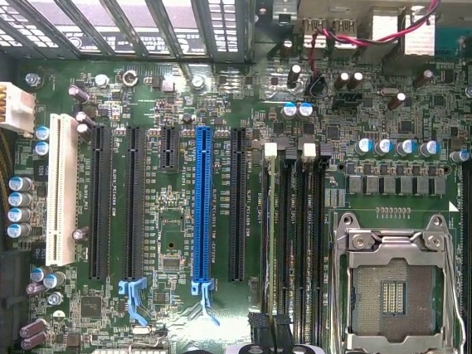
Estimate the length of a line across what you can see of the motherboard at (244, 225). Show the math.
Actual size ≈ 27.2 cm
Opposite edges: (11, 229), (462, 223)
Apparent size = sqrt((462 - 11)^2 + (229 - 223)^2) = 451 px
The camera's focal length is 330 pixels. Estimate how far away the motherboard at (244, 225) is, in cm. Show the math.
Distance from the camera = focal length * actual size / apparent size = 330 * 27.2 / 451 = 19.9 cm
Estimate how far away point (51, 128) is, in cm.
18.4
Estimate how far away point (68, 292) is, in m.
0.20
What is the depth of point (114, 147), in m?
0.20
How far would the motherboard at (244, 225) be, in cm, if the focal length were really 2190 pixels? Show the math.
Distance from the camera = focal length * actual size / apparent size = 2190 * 27.2 / 451 = 132.1 cm
